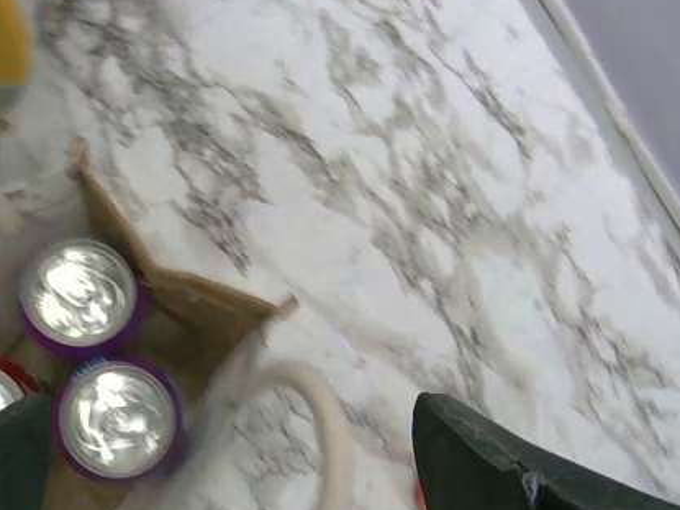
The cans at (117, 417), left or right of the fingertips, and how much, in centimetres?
Left by 6.3 centimetres.
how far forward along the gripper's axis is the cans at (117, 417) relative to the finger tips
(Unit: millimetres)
85 millimetres.
